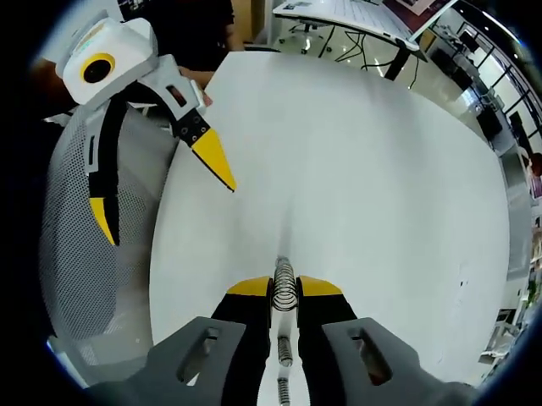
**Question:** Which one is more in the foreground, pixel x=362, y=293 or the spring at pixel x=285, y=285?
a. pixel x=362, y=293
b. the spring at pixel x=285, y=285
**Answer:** b.

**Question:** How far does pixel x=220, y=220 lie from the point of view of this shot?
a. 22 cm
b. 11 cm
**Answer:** a.

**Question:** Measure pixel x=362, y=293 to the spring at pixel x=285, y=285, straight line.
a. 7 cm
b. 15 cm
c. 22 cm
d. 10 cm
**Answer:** b.

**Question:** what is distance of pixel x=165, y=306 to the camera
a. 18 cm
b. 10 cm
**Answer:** a.

